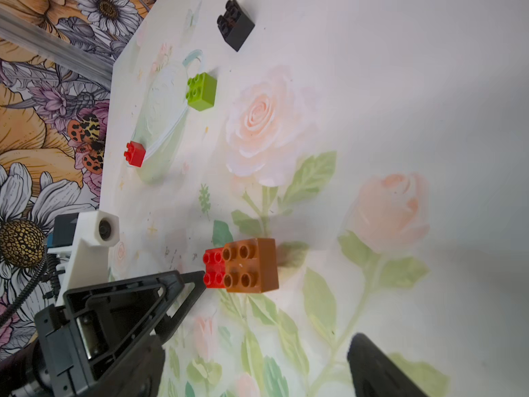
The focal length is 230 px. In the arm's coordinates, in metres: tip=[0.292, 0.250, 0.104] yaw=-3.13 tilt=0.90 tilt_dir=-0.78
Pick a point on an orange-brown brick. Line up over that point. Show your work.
Orange-brown brick: pixel (250, 265)
Going straight down, the gripper lands at: (345, 300)
Offset right in the image ~ -0.058 m
Offset up in the image ~ 0.022 m
Image right, in the arm's axes = (cos(yaw), sin(yaw)) = (cos(-3.13), sin(-3.13)) = (-1.000, -0.012)
Image up, in the arm's axes = (-sin(yaw), cos(yaw)) = (0.012, -1.000)
Move = offset right * image right + offset up * image up = -0.058 * (-1.000, -0.012) + 0.022 * (0.012, -1.000) = (0.058, -0.021) m
Goal = tip + move = (0.292, 0.250) + (0.058, -0.021) = (0.350, 0.229) m
Distance to move = sqrt(0.058**2 + (-0.021)**2) = 0.062 m
Lined up to begin with (within 0.02 m)? 0.062 >= 0.02, so no
